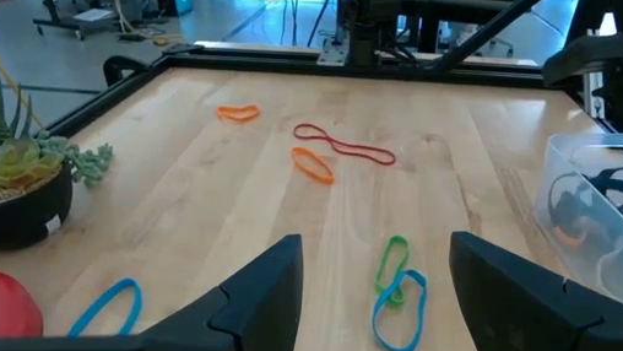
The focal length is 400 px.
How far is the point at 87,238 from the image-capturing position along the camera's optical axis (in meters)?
0.360

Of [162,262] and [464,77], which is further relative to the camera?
[464,77]

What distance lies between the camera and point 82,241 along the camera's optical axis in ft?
1.171

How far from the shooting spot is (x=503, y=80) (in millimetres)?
674

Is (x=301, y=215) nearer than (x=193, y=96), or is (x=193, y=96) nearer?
(x=301, y=215)

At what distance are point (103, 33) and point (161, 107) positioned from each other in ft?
13.311

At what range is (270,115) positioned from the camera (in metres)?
0.570

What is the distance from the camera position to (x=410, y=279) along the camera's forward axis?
31.5cm

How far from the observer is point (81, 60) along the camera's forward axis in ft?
10.989

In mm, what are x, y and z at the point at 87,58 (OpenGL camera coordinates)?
(-1854, 974, -3409)

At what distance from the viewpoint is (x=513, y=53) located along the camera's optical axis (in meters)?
2.903

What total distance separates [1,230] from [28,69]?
3541 millimetres

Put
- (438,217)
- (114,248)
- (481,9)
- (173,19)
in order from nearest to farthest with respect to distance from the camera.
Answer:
1. (114,248)
2. (438,217)
3. (481,9)
4. (173,19)

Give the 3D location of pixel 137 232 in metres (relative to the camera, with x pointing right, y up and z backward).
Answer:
(-0.155, -0.051, -0.367)

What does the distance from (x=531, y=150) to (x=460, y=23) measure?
0.706 m

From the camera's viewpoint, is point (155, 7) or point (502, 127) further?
point (155, 7)

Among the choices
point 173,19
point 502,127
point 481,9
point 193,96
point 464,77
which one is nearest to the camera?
point 502,127

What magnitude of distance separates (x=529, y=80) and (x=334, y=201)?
1.601 ft

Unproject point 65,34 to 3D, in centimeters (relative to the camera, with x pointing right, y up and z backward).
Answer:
(-235.5, 134.9, -395.0)

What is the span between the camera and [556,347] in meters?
0.060

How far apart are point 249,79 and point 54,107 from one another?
243.5 centimetres

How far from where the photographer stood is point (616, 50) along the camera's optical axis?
256 mm

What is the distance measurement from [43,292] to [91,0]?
450.1cm
